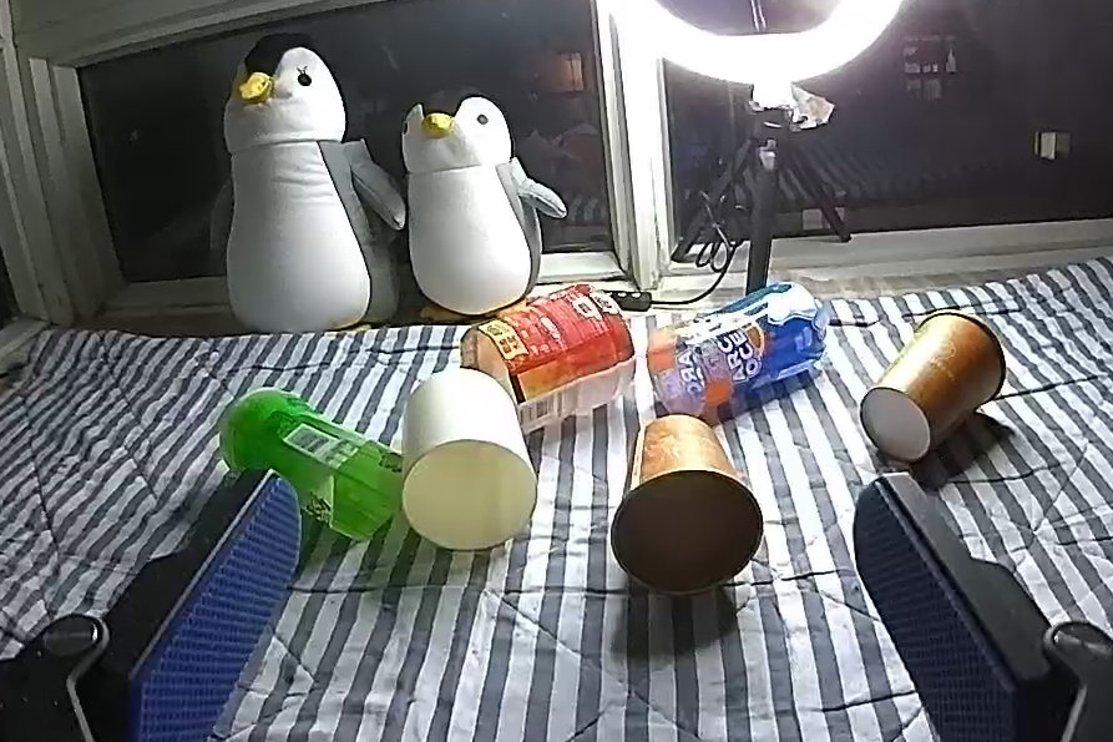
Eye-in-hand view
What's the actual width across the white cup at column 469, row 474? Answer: 6.7 cm.
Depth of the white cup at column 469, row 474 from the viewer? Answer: 40.1 cm.
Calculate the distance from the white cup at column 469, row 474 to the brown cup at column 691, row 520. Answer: 12.2 cm.
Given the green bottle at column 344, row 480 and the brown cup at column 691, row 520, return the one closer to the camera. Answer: The brown cup.
